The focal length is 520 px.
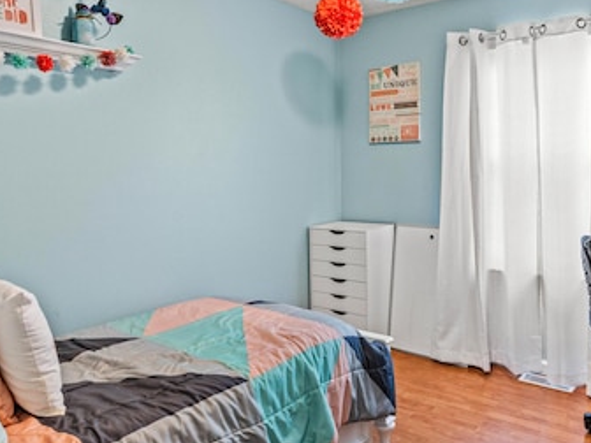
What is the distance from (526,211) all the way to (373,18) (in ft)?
6.15

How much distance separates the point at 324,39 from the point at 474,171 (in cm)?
159

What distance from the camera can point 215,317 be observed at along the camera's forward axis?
265 centimetres

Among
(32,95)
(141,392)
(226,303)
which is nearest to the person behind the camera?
(141,392)

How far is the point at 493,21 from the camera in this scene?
3.42 meters

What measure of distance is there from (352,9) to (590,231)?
6.50ft

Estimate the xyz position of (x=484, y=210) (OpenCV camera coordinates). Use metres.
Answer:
(1.28, -0.09, 3.52)

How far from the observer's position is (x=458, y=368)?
11.8 ft

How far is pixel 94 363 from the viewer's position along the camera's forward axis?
211 centimetres

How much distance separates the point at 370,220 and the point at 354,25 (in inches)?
80.3

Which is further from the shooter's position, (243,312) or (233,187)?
(233,187)

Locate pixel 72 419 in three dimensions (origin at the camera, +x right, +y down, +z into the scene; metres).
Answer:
(-0.69, 0.60, 1.66)

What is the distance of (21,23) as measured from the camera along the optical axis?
2.25 meters

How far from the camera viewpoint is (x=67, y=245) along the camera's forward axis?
100 inches

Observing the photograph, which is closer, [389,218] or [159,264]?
[159,264]

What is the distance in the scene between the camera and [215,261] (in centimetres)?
332

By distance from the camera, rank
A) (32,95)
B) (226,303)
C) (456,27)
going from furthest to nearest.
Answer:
(456,27) > (226,303) > (32,95)

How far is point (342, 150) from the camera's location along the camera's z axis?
4.30 meters

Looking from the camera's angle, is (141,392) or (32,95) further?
(32,95)

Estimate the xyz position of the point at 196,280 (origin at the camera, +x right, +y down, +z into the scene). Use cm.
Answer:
(-61, 35, 321)

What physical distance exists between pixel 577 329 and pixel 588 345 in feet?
0.34

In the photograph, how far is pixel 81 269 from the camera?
261cm

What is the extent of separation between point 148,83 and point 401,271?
7.31ft
